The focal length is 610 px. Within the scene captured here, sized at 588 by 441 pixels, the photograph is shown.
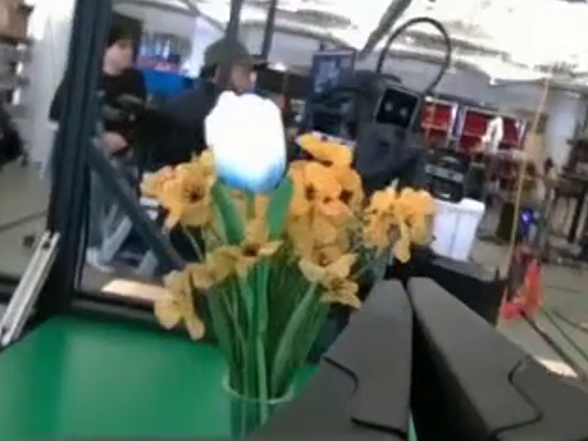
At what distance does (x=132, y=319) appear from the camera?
0.83 m

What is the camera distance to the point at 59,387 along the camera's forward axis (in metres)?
0.64

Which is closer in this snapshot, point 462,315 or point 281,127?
point 462,315

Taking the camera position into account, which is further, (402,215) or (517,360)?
(402,215)

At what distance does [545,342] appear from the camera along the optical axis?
3.82m

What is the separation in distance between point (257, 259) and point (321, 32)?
16.120 feet

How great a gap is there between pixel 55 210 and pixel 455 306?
767 millimetres

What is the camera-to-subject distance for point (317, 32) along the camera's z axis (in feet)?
16.27

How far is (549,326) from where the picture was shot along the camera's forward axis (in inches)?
163.39

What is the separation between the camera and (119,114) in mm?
2280

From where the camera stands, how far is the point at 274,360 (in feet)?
1.22

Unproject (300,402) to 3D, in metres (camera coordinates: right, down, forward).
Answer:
(0.001, 0.019, 0.065)

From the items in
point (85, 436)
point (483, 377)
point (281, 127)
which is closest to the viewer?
point (483, 377)

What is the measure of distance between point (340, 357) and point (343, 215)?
0.847 ft

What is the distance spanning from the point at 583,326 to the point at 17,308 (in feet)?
14.23

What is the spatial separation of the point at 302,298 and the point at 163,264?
491 millimetres

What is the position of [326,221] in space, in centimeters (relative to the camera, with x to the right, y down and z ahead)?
(1.8, 0.0, 33.2)

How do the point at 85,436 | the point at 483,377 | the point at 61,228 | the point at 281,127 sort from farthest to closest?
the point at 61,228 → the point at 85,436 → the point at 281,127 → the point at 483,377

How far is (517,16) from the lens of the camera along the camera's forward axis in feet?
16.38

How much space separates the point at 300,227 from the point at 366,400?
0.27 meters

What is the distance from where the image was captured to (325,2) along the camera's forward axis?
492.0 centimetres

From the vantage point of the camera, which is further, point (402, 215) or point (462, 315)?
point (402, 215)

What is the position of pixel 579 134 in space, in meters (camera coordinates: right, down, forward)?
(2.466, -0.741, 5.120)
